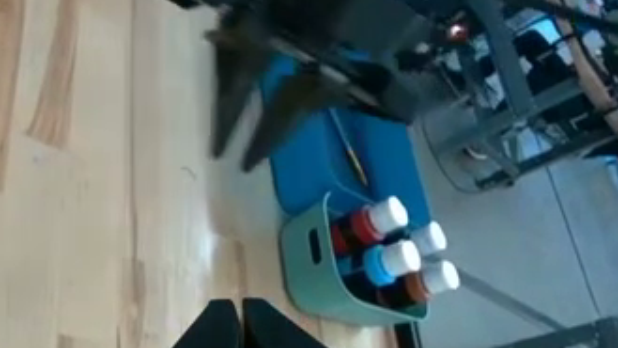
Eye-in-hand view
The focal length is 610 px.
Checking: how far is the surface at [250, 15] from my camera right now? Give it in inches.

approximately 14.0 inches

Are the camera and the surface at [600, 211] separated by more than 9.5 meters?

no

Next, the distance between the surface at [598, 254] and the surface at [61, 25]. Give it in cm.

approximately 545.4 centimeters

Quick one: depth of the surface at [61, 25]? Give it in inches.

approximately 17.9 inches

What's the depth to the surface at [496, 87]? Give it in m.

approximately 3.942 meters

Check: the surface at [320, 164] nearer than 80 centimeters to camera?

yes

